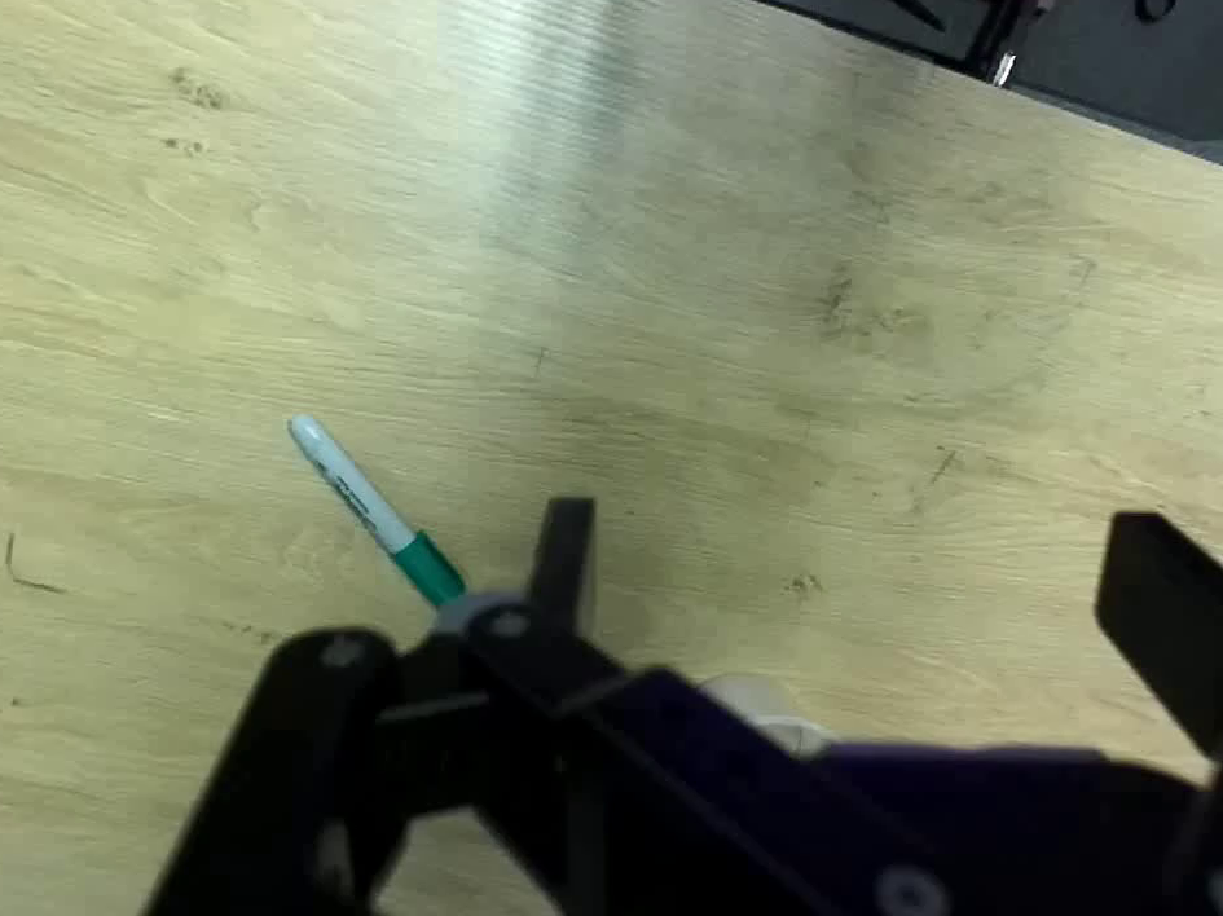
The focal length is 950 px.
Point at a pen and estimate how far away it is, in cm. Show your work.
Position in the image: (370, 509)
Edge pixels: (295, 417), (454, 600)
Apparent size = sqrt((454 - 295)^2 + (600 - 417)^2) = 242 px
Actual size: about 13.0 cm
Distance = focal length * actual size / apparent size = 950 * 13.0 / 242 = 51.0 cm
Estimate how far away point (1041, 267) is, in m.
0.533
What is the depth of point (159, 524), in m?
0.506
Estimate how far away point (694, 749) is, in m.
0.087
